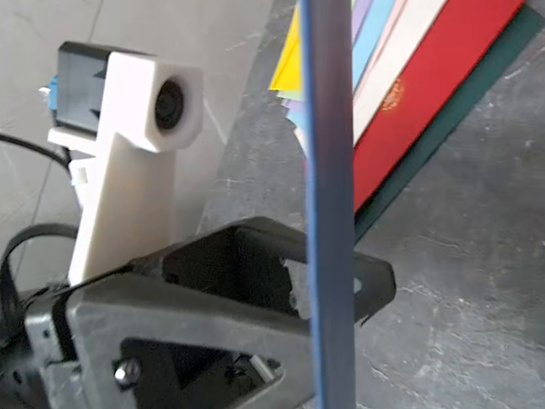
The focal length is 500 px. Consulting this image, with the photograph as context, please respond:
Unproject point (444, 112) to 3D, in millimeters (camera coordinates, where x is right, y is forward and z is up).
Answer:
(122, 339, 61)

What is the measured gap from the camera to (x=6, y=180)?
0.644m

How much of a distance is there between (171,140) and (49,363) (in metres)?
0.079

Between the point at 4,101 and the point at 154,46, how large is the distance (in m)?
0.182

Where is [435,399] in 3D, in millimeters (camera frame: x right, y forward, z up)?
(100, 292, -111)

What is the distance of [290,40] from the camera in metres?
0.567

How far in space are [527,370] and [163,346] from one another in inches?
7.51

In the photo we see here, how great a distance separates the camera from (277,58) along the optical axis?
1.949ft

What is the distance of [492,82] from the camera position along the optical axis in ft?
1.010

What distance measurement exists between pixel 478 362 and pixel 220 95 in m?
0.538

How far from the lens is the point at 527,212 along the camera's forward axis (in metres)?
0.266

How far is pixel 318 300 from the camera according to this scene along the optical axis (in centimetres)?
6.6

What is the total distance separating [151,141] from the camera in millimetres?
181

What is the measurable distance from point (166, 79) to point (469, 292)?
0.210 m

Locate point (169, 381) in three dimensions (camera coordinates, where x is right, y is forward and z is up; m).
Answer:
(-0.032, 0.166, -0.053)

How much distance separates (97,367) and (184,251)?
0.058 m

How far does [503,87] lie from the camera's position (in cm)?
30.1

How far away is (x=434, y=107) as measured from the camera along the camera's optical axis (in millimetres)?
343
